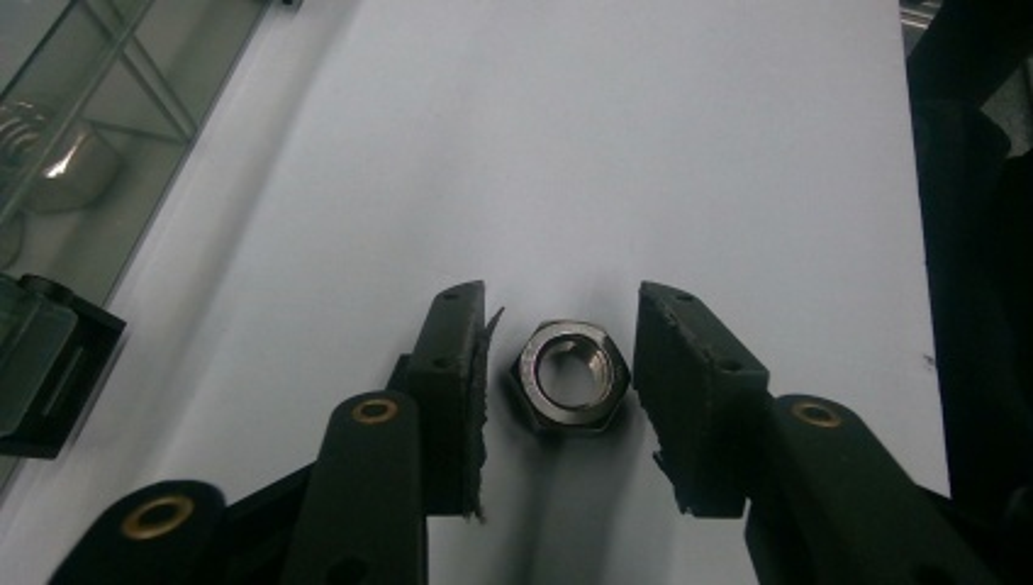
**Question:** Is the breadth of the nut smaller than 50mm?
**Answer:** Yes.

**Question:** Estimate the distance between the camera and the nut. Use mm. Roughly is fine.
**Answer:** Roughly 94mm.

